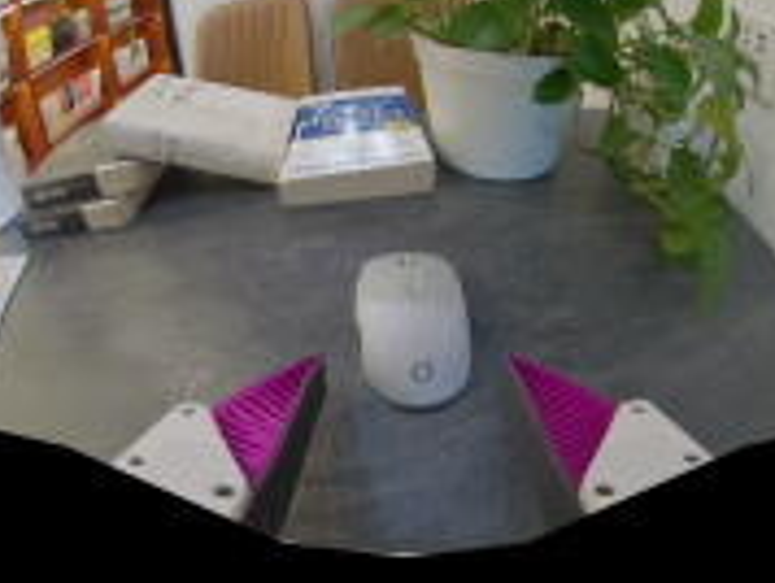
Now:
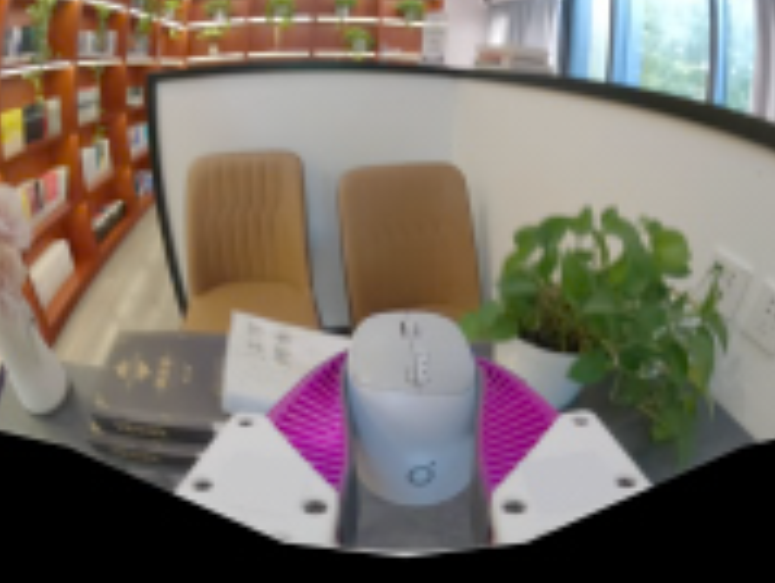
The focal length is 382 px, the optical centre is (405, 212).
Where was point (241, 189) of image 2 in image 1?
[247, 31]
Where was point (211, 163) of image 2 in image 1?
[218, 13]
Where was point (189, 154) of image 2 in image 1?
[198, 10]
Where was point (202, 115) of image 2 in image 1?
out of view
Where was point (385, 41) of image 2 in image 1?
out of view
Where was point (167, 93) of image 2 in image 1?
out of view
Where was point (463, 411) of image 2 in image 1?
moved
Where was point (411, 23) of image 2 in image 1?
out of view
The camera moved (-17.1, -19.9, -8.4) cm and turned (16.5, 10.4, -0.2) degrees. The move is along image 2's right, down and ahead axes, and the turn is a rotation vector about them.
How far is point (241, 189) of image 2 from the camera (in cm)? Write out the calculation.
Same point in image 1: (247, 31)
Lens distortion: too large to triangulate
Depth by eye: about 114.0 cm
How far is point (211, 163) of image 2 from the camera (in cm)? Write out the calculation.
Same point in image 1: (218, 13)
Lens distortion: too large to triangulate
Depth by eye: about 109.9 cm
